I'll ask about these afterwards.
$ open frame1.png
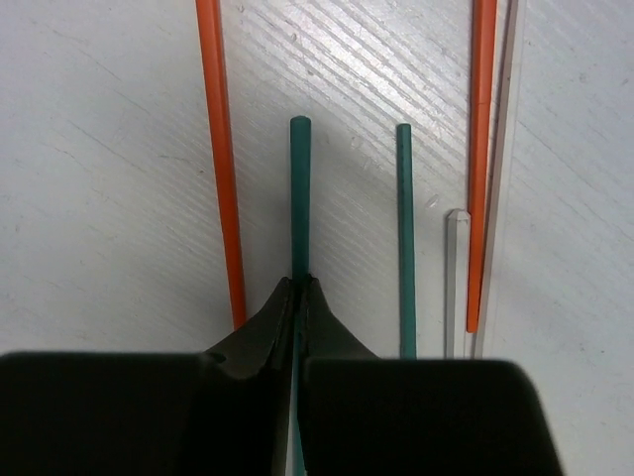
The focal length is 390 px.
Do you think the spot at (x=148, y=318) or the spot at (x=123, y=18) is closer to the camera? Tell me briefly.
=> It looks like the spot at (x=123, y=18) is nearer.
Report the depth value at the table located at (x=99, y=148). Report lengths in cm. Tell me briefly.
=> Its depth is about 13.4 cm.
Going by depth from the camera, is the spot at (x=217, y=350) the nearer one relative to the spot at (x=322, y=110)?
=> Yes
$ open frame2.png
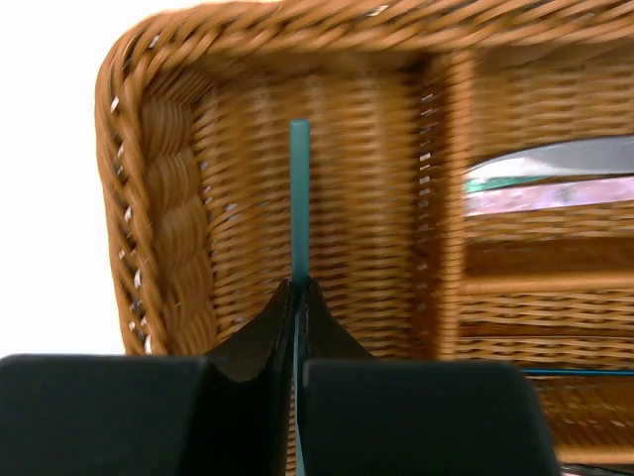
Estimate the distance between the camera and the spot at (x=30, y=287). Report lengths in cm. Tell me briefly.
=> It's about 21.2 cm away.
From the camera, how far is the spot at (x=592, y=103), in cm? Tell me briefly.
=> The camera is 18.0 cm from the spot at (x=592, y=103).
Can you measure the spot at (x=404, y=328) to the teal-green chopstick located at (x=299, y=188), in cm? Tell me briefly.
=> I get 11.4 cm.
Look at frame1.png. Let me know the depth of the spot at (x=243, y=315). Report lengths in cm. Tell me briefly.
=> Approximately 15.1 cm.
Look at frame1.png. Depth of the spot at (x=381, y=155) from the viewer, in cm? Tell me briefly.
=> I'd estimate 13.4 cm.
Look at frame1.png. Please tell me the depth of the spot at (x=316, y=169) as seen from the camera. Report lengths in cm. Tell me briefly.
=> Approximately 13.6 cm.
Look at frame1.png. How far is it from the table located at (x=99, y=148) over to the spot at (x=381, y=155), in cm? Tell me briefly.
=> Estimated: 9.8 cm.
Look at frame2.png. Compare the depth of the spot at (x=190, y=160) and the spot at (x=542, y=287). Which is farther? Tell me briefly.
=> The spot at (x=190, y=160) is deeper.
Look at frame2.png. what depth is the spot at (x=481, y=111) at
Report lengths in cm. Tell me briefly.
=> 18.1 cm.
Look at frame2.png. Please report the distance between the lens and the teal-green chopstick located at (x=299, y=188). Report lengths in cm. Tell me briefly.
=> The teal-green chopstick located at (x=299, y=188) sits about 13.8 cm away.
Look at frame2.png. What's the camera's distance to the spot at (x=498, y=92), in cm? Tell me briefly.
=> Estimated at 17.9 cm.
